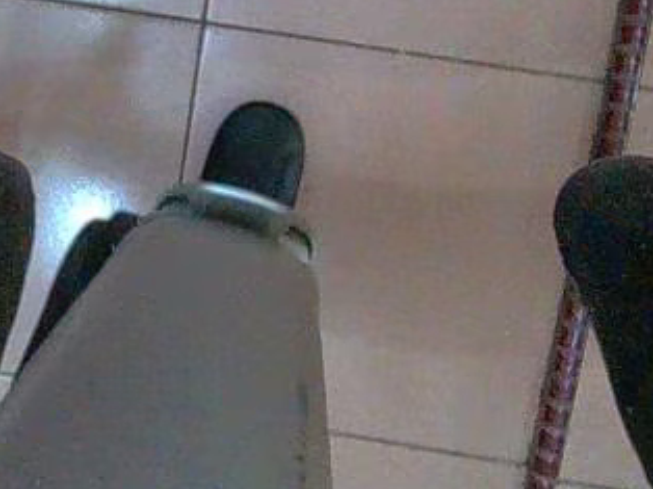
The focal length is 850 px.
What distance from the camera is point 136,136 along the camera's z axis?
0.620 m

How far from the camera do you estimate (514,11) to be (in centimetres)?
61.1

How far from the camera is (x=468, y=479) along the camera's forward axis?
2.306 feet

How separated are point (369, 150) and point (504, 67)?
0.116m

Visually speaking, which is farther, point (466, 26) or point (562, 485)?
point (562, 485)

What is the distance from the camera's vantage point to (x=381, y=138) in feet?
2.067

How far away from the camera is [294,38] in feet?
1.996

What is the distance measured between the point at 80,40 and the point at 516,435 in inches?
17.91

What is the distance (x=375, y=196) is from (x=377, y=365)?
13.3 centimetres

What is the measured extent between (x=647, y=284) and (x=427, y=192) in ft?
1.824

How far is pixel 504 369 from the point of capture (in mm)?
679

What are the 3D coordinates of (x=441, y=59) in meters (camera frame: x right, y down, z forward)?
(0.084, -0.136, 0.617)

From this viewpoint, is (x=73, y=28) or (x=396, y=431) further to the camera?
(x=396, y=431)

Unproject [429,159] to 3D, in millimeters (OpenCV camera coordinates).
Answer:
(75, -64, 636)

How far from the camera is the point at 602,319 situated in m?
0.101

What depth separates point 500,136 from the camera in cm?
63.4

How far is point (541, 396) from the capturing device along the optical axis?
0.689 m

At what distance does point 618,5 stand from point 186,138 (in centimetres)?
33.2

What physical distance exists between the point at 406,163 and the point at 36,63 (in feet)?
0.954

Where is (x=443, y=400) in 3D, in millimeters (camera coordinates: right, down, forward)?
(88, 119, 683)
